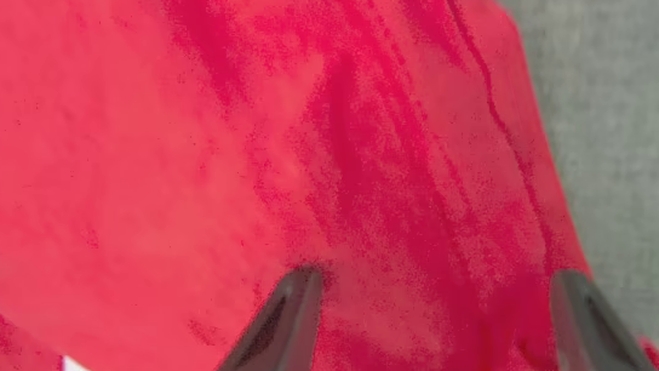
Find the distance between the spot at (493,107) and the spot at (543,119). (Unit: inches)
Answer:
0.4
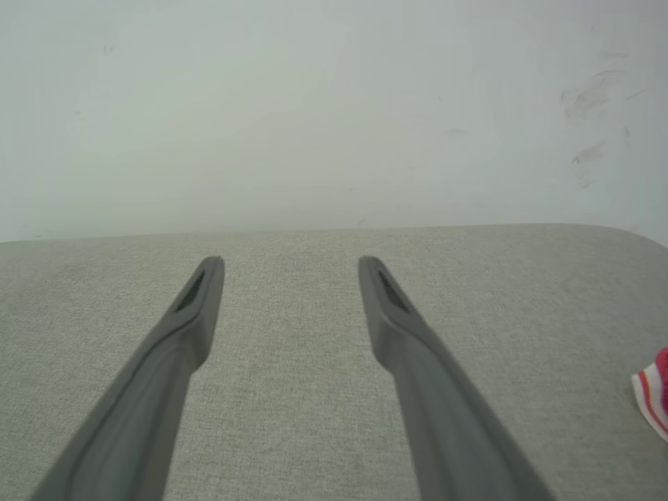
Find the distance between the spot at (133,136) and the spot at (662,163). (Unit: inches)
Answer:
34.9
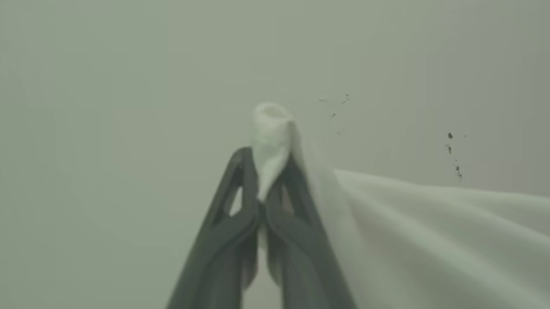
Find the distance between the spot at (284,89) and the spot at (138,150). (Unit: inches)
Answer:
5.2
